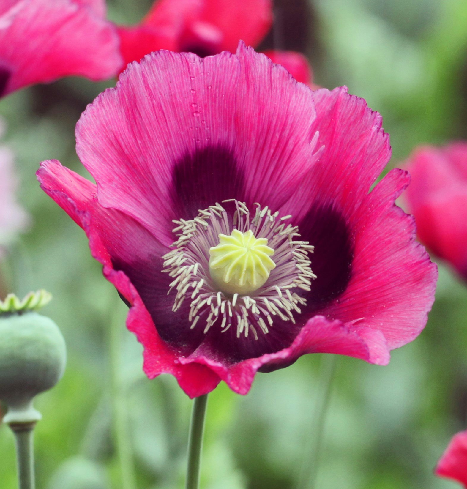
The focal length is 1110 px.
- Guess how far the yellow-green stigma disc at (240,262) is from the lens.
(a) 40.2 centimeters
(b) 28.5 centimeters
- b
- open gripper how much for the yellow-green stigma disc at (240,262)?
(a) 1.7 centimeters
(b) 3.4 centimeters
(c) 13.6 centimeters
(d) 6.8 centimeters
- a
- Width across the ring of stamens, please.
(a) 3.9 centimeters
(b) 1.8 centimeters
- a
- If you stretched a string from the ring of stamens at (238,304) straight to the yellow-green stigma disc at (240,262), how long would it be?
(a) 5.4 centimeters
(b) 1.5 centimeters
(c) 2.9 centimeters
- b
